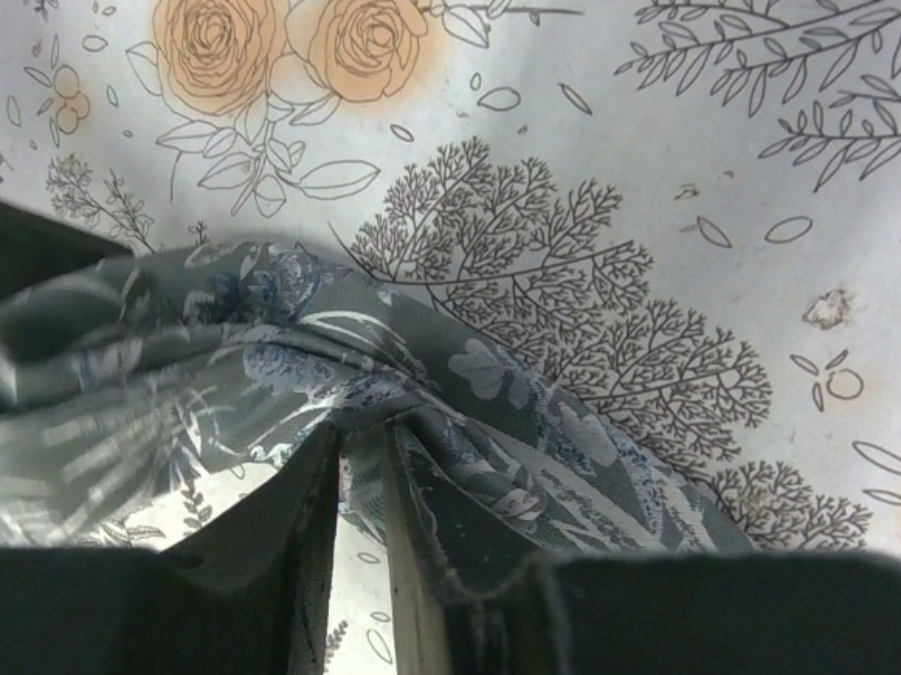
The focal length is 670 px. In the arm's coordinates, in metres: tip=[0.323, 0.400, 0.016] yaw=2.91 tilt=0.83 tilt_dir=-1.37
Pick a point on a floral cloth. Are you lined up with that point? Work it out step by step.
Floral cloth: pixel (672, 171)
Where the gripper would land if it went straight down: (362, 439)
Error right in the image ≈ 0.060 m
Error up in the image ≈ 0.056 m
Image right, in the arm's axes = (cos(yaw), sin(yaw)) = (cos(2.91), sin(2.91)) = (-0.973, 0.230)
Image up, in the arm's axes = (-sin(yaw), cos(yaw)) = (-0.230, -0.973)
Move = error right · image right + error up · image up = 0.060 · (-0.973, 0.230) + 0.056 · (-0.230, -0.973) = (-0.071, -0.041) m
Goal = tip + move = (0.323, 0.400) + (-0.071, -0.041) = (0.252, 0.359) m
Length of the move = √((-0.071)² + (-0.041)²) = 0.082 m
Lined up (within 0.02 m)? 0.082 ≥ 0.02, so no
